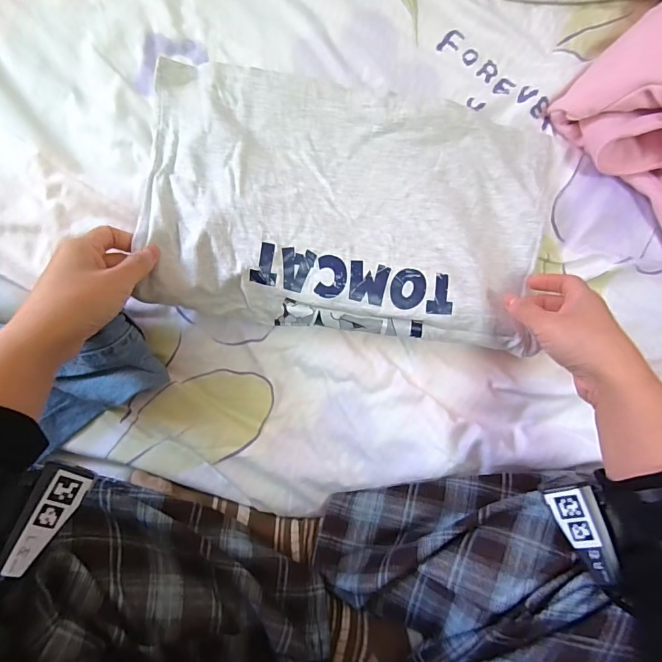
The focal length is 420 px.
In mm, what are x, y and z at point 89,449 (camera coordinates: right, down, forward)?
(-225, 110, 394)

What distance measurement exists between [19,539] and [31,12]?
0.478m

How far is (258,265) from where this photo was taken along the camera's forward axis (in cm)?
36.9

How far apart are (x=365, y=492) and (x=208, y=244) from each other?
278 mm

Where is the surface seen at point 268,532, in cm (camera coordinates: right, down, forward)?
(-6.1, 19.9, 41.7)

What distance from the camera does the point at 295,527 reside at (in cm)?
42.4

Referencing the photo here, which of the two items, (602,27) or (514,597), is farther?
(602,27)

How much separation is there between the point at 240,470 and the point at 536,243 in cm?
37.4

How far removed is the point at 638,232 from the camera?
17.99 inches

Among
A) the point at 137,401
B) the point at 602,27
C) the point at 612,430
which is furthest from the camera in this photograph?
the point at 602,27

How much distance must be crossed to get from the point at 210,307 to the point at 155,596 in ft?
0.752

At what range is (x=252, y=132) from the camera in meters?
0.413

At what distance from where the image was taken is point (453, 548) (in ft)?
1.158

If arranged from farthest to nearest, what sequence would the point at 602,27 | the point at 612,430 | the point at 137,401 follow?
the point at 602,27
the point at 137,401
the point at 612,430

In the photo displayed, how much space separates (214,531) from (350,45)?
1.638 feet

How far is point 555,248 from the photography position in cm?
44.4

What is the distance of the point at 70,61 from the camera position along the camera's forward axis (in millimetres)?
419

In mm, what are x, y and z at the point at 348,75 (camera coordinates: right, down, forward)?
(18, -268, 443)

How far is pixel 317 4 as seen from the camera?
1.452 feet

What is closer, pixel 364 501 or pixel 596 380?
pixel 596 380

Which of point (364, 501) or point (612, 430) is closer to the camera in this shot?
point (612, 430)

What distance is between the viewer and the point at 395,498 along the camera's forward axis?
0.406 m

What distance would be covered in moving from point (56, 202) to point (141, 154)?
0.304 feet
